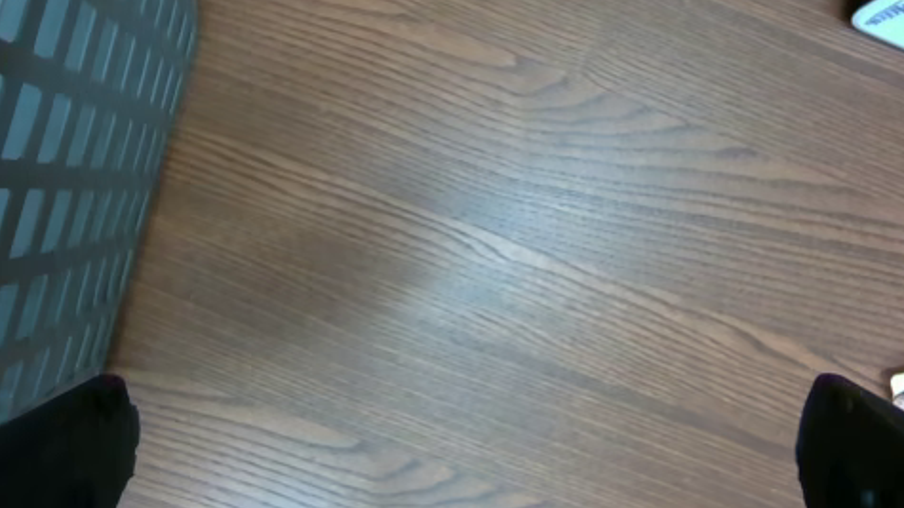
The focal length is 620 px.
how much to nudge the hand left or right for the grey slatted basket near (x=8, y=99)
Reply in plain English.
Around 5.3 in left.

If the gripper moves 8.4 in in the direction it points, is it still short of the grey slatted basket, or not? (Y/N)
N.

